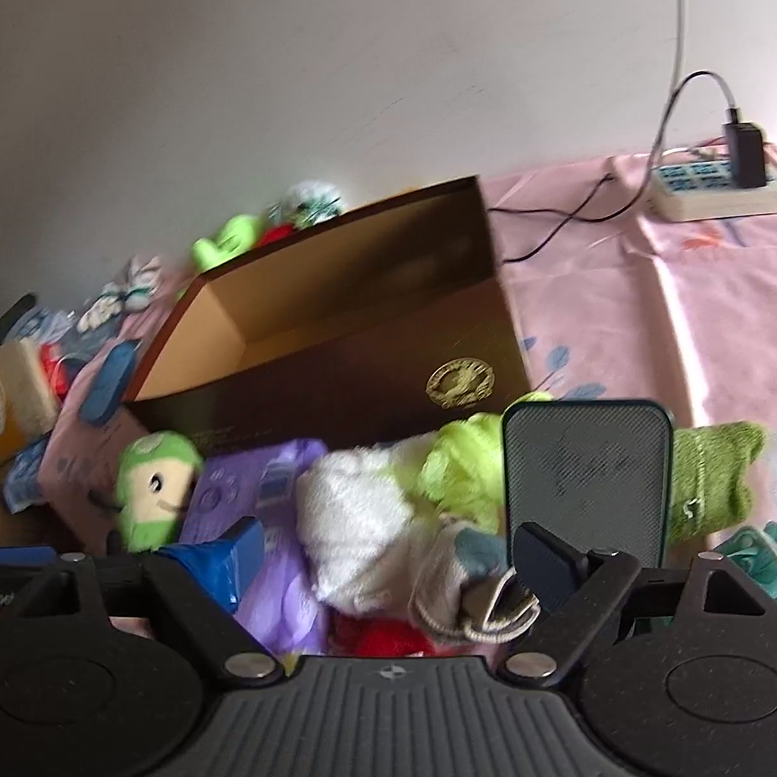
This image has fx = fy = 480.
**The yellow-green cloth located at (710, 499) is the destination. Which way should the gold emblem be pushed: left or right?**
right

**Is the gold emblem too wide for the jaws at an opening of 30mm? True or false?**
true

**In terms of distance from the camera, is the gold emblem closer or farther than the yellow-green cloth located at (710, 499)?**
farther

